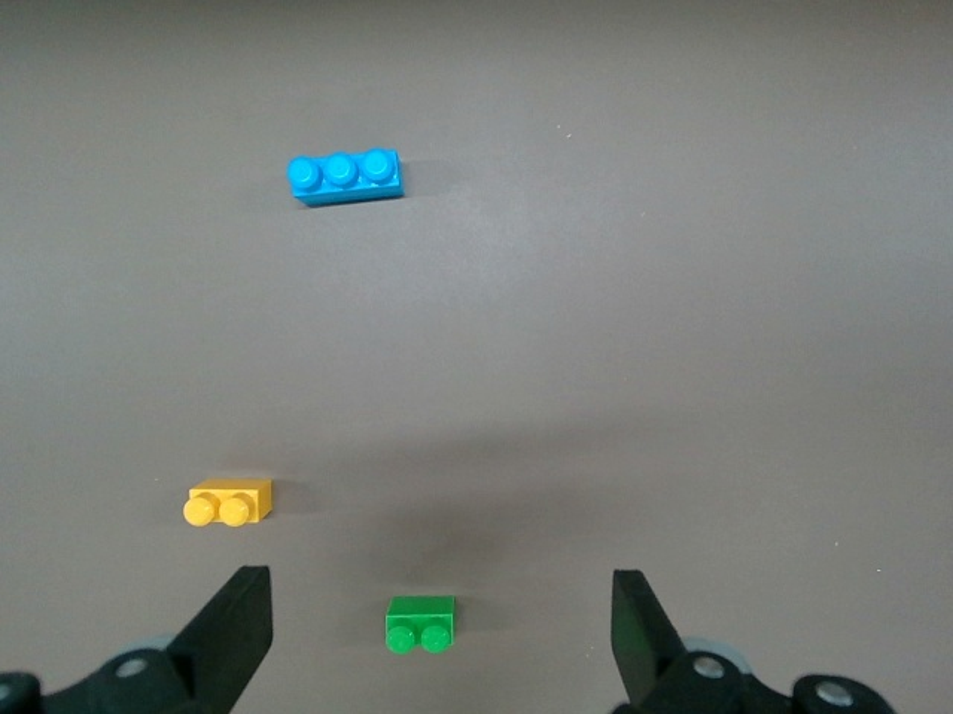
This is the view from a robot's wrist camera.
**Question:** Judging by the image, how wide do you think the green two-stud block at [419, 618] is in centimetres? Round it. Digits only.
**Answer:** 6

**Question:** longest dimension the longer blue block at [338, 177]
Give it in centimetres. Round it. Digits only.
**Answer:** 9

**Question:** Quick question, how long is the yellow block at [233, 502] in centimetres? Round it. Digits only.
**Answer:** 7

